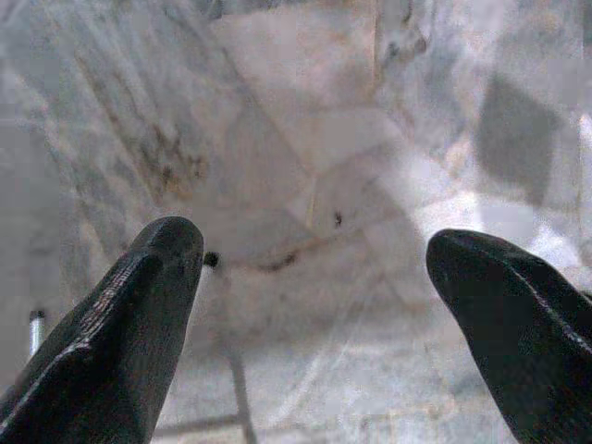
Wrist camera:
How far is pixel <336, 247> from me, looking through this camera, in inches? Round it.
It's 27 in away.
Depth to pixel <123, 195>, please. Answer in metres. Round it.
Estimated at 0.83 m.
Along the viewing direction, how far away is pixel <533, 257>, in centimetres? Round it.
Maybe 7 cm.
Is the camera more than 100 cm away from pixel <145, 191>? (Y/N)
N.
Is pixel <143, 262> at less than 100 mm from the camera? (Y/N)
Y.
